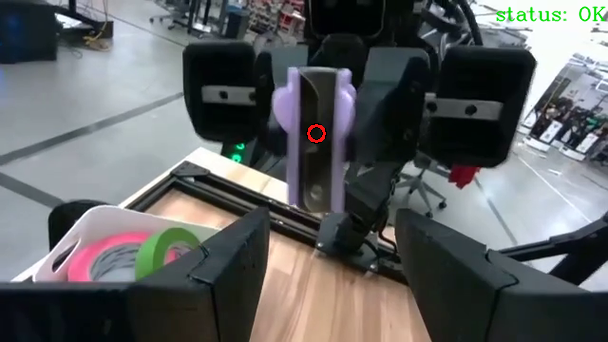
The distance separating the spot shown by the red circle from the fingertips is 1.3 inches.
